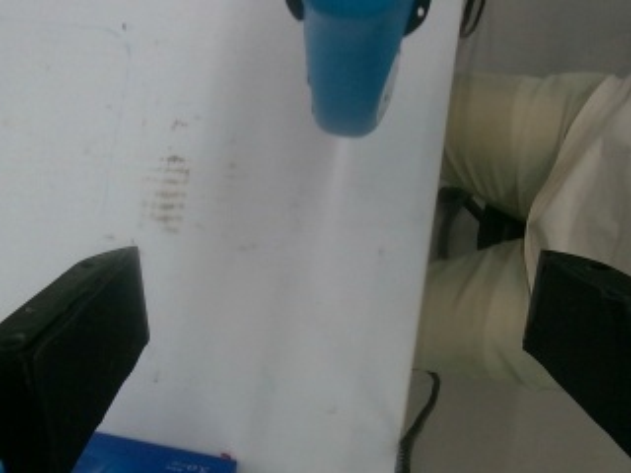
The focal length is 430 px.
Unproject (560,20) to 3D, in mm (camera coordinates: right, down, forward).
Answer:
(589, -520, 1058)

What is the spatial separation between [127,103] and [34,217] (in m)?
0.14

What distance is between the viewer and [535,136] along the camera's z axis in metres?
0.49

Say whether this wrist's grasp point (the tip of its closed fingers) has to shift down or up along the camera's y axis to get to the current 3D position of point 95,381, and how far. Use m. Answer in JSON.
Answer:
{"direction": "down", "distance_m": 0.019}

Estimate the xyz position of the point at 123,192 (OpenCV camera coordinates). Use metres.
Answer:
(-0.181, -0.042, 0.391)

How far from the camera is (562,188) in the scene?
45.2 centimetres

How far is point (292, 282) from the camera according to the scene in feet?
1.25

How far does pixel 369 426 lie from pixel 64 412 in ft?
1.13

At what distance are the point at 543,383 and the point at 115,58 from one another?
559 mm

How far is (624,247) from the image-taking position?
0.40 metres

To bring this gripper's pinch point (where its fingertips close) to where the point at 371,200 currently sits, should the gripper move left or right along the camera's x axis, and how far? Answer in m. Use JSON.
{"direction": "right", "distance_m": 0.046}

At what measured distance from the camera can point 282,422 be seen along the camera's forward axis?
0.37 metres

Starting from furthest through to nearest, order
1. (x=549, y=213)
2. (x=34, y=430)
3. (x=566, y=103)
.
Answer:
(x=566, y=103), (x=549, y=213), (x=34, y=430)

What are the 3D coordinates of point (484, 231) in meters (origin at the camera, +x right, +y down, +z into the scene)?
(0.240, -0.007, 0.625)

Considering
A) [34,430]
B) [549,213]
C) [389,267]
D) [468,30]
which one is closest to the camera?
[34,430]

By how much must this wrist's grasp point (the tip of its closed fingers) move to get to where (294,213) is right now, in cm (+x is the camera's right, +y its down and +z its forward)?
(-2.3, -2.8, 27.2)

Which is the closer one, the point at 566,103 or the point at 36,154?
the point at 36,154

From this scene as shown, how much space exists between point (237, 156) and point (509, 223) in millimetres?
391

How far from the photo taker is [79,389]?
0.07m

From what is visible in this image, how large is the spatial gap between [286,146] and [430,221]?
145 mm

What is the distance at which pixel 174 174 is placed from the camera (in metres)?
0.39

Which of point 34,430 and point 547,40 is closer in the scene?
point 34,430

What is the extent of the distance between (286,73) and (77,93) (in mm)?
204

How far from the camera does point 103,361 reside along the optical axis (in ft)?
0.26

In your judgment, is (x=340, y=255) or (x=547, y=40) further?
(x=547, y=40)

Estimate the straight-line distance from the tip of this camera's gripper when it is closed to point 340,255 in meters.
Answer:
0.27

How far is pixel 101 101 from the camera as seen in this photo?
39.9cm
